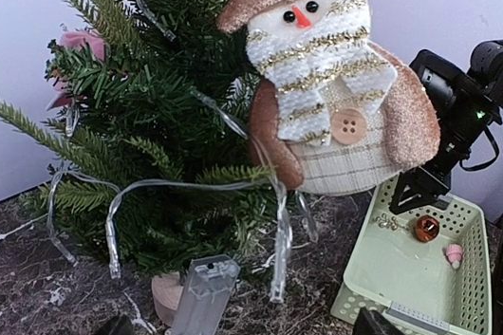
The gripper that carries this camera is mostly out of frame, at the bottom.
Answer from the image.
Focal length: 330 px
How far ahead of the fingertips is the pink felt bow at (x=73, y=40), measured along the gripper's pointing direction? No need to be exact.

Around 13 cm forward.

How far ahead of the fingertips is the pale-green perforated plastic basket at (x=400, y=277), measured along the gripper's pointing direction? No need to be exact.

Around 27 cm forward.

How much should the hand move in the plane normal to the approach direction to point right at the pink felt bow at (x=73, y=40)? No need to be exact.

The alignment correction needed for the pink felt bow at (x=73, y=40) in gripper coordinates is 11 cm to the left and 8 cm up.

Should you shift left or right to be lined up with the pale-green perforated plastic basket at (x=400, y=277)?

Pretty sure it's right.

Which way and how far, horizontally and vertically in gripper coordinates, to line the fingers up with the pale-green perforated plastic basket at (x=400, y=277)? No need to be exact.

Move the gripper 25 cm to the right and 25 cm down.

